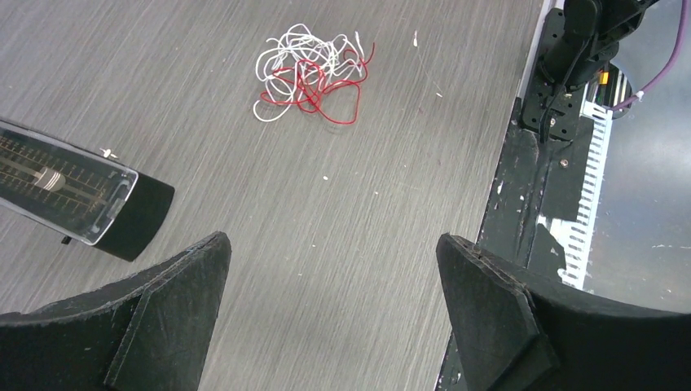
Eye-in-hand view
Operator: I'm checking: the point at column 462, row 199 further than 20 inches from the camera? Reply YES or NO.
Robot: NO
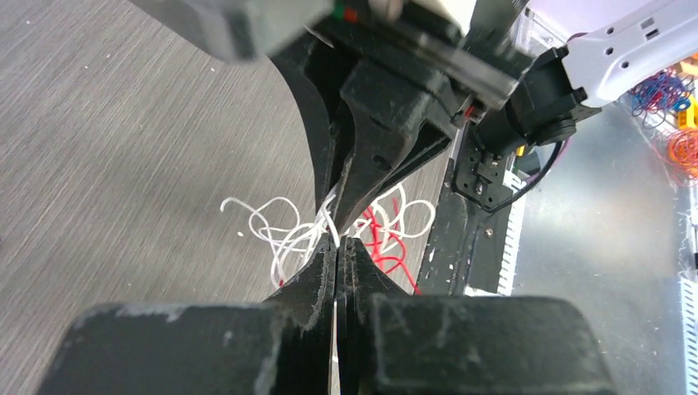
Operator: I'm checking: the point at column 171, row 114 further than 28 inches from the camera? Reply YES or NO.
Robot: NO
